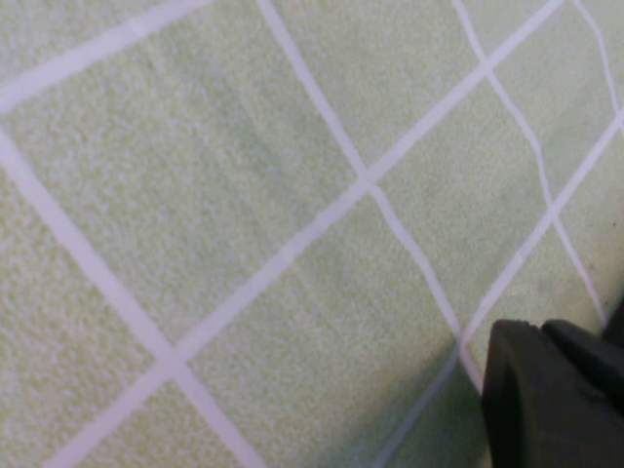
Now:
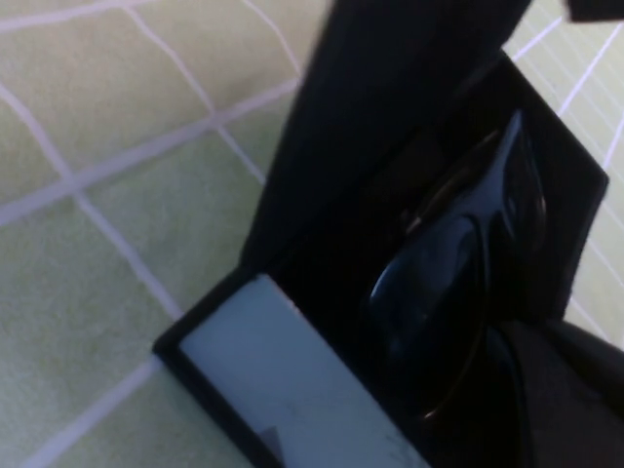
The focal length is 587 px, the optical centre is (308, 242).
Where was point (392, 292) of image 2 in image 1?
out of view
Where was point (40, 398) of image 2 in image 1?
out of view
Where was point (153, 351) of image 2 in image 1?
out of view
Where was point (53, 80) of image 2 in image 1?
[297, 381]
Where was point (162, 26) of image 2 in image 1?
[415, 204]
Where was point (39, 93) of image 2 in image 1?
[282, 414]
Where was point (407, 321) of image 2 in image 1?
out of view
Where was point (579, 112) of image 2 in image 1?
out of view
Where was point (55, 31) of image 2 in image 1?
[297, 281]
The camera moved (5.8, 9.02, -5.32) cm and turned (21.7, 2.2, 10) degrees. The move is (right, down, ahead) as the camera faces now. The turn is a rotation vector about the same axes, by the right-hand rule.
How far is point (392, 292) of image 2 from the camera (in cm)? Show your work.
Same point in image 1: out of view, so can't triangulate
Estimated depth ≈ 14.5 cm
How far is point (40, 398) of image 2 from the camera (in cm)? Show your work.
Same point in image 1: out of view, so can't triangulate
Estimated depth ≈ 10.0 cm
